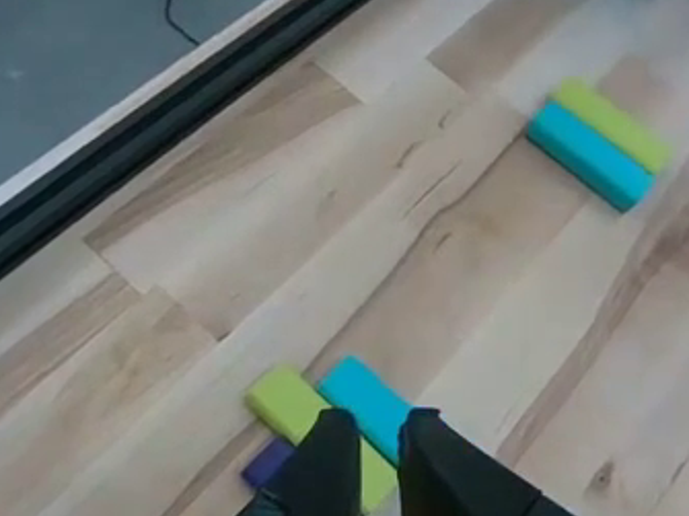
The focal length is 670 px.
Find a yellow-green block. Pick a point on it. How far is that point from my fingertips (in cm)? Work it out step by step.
Where the fingertips would meet: pixel (382, 437), depth ~ 11.0 cm
Yellow-green block: pixel (636, 140), depth ~ 38.7 cm
Forward = object depth - fingertip depth = 38.7 - 11.0 = 27.7 cm
Right of the fingertips ~ 17.4 cm
Down from the fingertips ~ -12.4 cm
Total distance = sqrt(forward**2 + right**2 + down**2) = sqrt(27.7**2 + 17.4**2 + (-12.4)**2) = 35.0 cm
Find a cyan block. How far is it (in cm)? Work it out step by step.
Pixel: (618, 179)
Opposite edges: (539, 115), (642, 198)
Span in the image = sqrt((642 - 539)**2 + (198 - 115)**2) = 132 px
True span ~ 7.4 cm
Depth = focal length * true span / span in the image = 670 * 7.4 / 132 = 37.6 cm
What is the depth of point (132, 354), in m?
0.313
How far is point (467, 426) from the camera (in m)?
0.322
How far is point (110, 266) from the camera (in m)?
0.328
